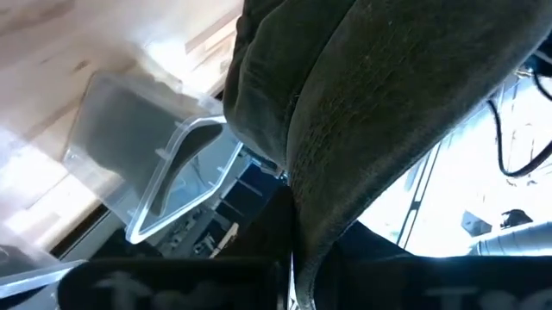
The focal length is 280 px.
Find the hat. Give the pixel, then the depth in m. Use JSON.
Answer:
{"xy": [362, 95], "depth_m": 0.081}

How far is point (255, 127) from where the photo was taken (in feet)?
0.434

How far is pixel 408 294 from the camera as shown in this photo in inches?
1.47

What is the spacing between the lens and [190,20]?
43.4 centimetres

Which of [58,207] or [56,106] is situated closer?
[56,106]

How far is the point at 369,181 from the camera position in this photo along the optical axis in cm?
7.4

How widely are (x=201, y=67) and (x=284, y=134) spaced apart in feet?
1.577

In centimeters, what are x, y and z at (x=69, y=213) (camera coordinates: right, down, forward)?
(-33.2, 9.3, 44.8)

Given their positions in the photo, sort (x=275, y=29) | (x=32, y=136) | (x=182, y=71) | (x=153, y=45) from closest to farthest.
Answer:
(x=275, y=29) → (x=32, y=136) → (x=153, y=45) → (x=182, y=71)

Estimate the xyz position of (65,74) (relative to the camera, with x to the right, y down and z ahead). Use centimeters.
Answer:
(-23.1, -9.0, 30.6)

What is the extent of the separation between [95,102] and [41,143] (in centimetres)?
7.6

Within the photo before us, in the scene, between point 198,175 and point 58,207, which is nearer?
point 58,207

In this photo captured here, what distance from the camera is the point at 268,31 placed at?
0.117 metres

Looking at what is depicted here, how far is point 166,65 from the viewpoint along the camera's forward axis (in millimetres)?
447

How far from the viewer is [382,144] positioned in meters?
0.074

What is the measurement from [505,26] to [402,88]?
0.024 m

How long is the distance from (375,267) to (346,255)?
1.3 centimetres

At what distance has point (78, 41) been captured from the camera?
0.297m
